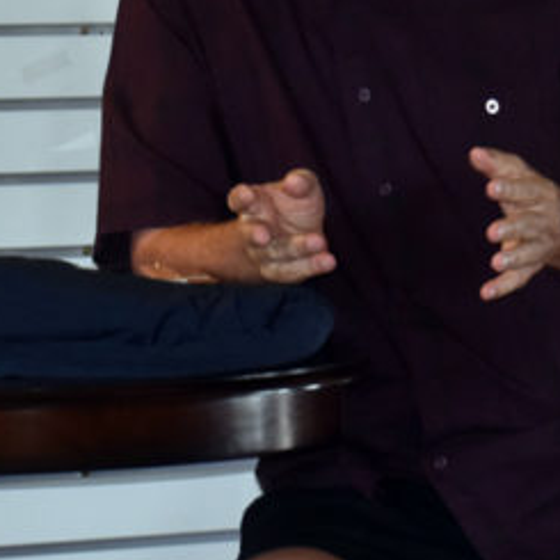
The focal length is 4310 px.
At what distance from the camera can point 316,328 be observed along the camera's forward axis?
4.10 metres

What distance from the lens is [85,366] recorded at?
398cm

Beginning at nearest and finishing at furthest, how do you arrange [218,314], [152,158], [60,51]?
1. [218,314]
2. [152,158]
3. [60,51]

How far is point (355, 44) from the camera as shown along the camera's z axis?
480 centimetres

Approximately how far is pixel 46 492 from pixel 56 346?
1856mm

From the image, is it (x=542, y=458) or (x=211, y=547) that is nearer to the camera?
(x=542, y=458)

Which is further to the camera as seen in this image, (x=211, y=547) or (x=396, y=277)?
(x=211, y=547)

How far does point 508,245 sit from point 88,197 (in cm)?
173

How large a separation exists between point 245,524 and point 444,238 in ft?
1.25

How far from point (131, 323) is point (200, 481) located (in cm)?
198

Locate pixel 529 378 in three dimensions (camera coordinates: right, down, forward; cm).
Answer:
(27, 10, 462)

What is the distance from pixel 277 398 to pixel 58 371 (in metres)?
0.21

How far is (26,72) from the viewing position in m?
5.79

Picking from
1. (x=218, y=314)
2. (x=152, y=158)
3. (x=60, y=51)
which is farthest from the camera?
(x=60, y=51)

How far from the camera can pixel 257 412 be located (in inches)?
154

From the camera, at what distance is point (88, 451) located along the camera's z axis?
3789 mm

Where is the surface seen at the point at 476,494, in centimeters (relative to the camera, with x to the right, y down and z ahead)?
(21, 22, 452)

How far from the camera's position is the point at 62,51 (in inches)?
229

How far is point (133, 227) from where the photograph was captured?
4.84 metres

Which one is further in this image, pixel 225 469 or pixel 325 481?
pixel 225 469

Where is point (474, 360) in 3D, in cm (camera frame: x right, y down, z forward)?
(21, 9, 466)

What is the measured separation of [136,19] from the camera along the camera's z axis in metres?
5.02

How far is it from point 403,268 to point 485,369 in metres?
0.16
